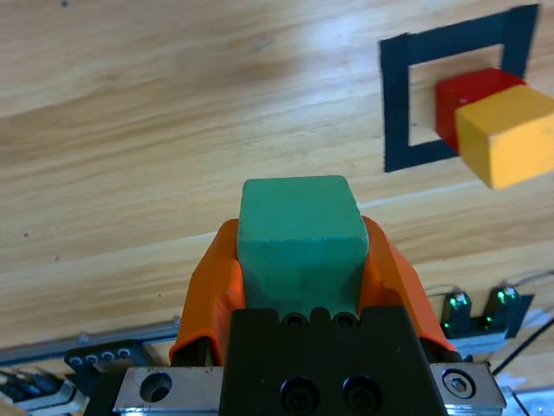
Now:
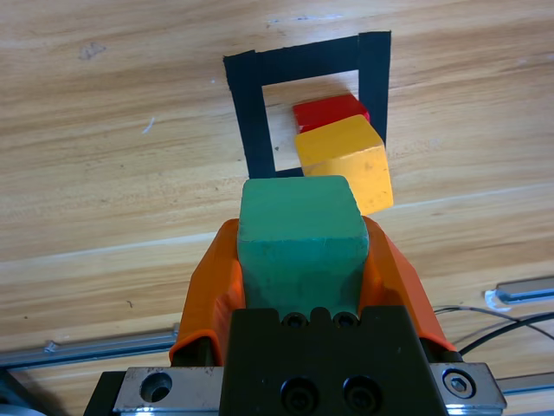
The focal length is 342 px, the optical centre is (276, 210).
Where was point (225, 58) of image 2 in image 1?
[381, 42]
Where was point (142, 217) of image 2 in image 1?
hidden
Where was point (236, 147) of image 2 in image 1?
[377, 125]
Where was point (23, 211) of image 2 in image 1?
[175, 196]
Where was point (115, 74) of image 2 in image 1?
[278, 64]
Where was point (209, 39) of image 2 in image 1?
[369, 25]
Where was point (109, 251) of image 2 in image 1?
hidden
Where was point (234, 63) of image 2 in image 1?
[388, 46]
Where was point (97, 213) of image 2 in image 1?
[240, 194]
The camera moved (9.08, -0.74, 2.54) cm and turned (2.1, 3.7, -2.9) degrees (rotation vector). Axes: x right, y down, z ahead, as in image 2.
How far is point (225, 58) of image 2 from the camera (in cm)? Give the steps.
Same point in image 1: (381, 42)
Lens distortion: small
Corrected for the turn = (381, 42) rotated by (-2.1, -3.7, 2.9) degrees = (363, 65)
Disparity in x = 363 - 225 = 138 px
Pixels from centre = 363 - 276 = 87 px
Depth = (focal length · move right - pixels from centre · move ahead) / disparity = (342 · 9.08 - 87 · 2.54) / 138 = (3105.36 - 220.98) / 138 = 2884.38 / 138 = 20.9 cm
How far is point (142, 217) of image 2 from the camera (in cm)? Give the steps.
Same point in image 1: hidden, so can't triangulate
Depth by eye ≈ 26.9 cm
